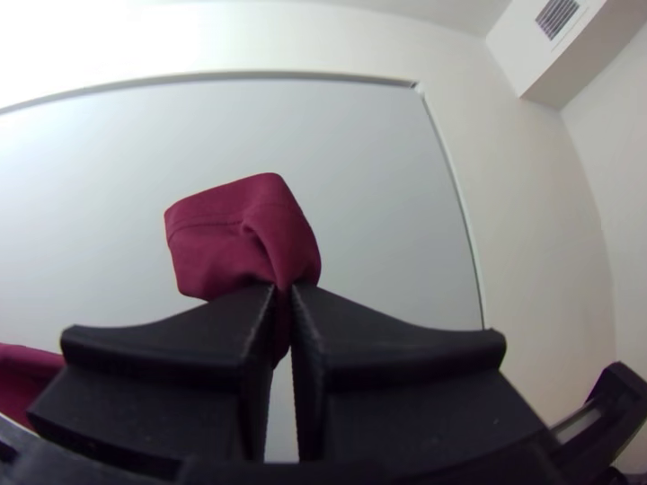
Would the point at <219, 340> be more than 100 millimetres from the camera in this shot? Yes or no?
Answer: no
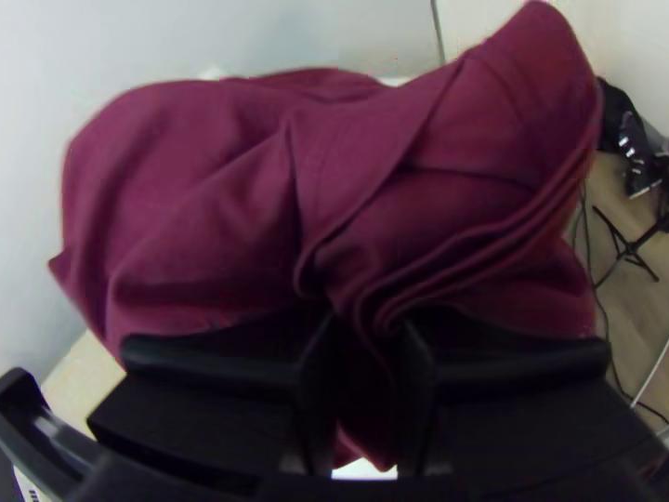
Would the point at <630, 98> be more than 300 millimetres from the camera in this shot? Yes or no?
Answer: yes
